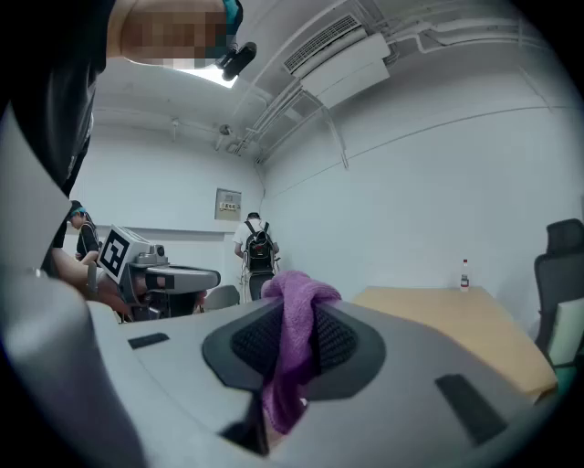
Question: How far into the scene is the spot at pixel (196, 217), counting from the camera? In feet, please.
Answer: Approx. 6.2 ft.

Question: What's the distance from my viewpoint to the spot at pixel (224, 200)? In feet, please.
Answer: Approx. 7.5 ft.

Question: farther from camera: the spot at pixel (274, 113) than the spot at pixel (217, 200)? Reply YES or NO.
Answer: NO.

Question: The spot at pixel (224, 200) from the spot at pixel (274, 113), distance? In feet, please.
Answer: Approx. 5.4 ft.

